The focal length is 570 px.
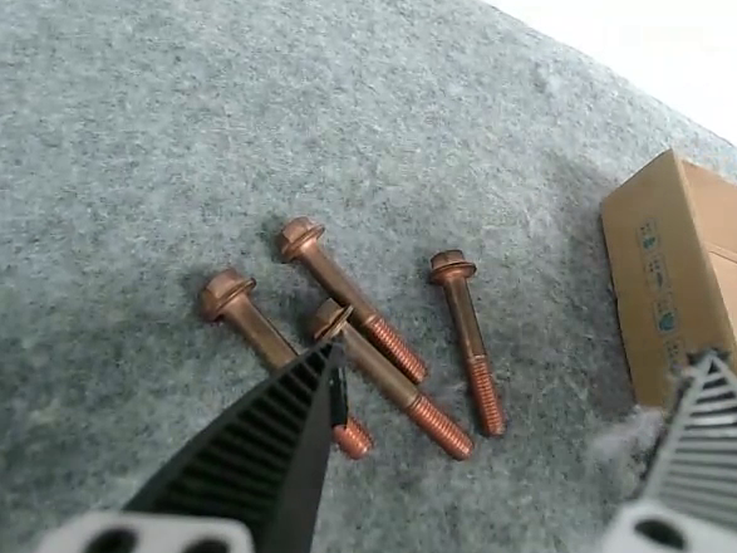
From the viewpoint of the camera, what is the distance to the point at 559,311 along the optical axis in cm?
28.1

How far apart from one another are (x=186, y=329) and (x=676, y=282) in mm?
221

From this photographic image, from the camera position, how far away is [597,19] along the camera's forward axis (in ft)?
1.43

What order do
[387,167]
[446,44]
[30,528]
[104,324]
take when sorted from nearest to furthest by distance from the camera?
[30,528]
[104,324]
[387,167]
[446,44]

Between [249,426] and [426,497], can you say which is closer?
[249,426]

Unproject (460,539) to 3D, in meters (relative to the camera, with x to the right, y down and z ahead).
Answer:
(0.032, 0.091, 0.197)

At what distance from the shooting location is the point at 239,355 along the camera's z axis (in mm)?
198

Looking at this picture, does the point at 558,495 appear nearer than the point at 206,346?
No

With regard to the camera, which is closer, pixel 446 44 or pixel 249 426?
pixel 249 426

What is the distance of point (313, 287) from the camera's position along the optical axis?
0.740 ft

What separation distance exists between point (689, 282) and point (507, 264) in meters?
0.08

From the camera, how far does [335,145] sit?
0.28 m

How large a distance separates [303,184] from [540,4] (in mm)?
294

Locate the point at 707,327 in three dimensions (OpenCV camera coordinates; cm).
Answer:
(14.9, 2.2, 24.7)

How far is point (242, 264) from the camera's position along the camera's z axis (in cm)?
21.8

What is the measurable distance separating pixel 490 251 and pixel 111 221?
0.17 meters

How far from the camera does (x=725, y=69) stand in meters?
0.45

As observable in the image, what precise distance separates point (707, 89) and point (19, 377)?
1.705 ft

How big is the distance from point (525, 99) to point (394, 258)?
0.19 m

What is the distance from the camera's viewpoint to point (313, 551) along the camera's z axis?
0.17m

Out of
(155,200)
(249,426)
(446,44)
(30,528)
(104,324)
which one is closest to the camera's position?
(249,426)

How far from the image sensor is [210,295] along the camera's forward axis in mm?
194

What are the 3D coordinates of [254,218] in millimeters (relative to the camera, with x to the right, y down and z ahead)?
(-47, -24, 232)
